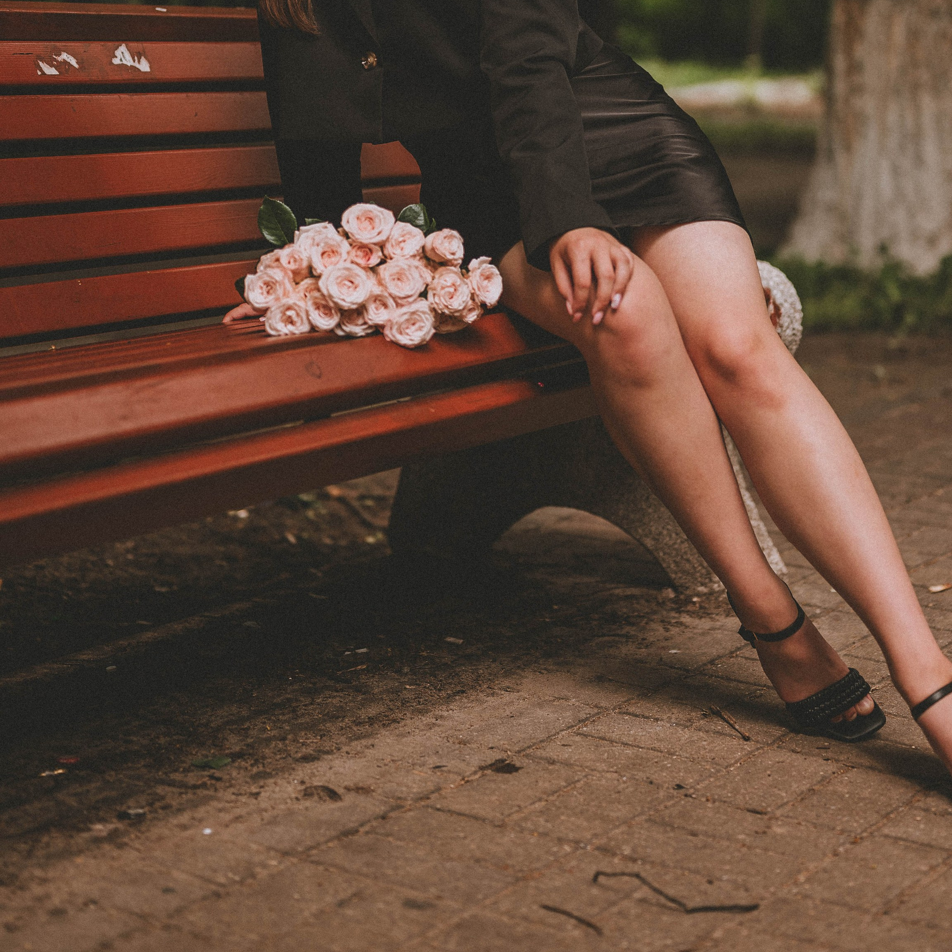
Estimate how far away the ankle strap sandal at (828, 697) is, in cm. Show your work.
Endpoints: (793, 601), (872, 735)
Actual size ≈ 17.5 cm
Size in the image = √((872 - 793)² + (735 - 601)²) = 156 px
Focal length ≈ 2350 px
Depth = focal length × actual size / size in the image = 2350 × 17.5 / 156 = 263.6 cm
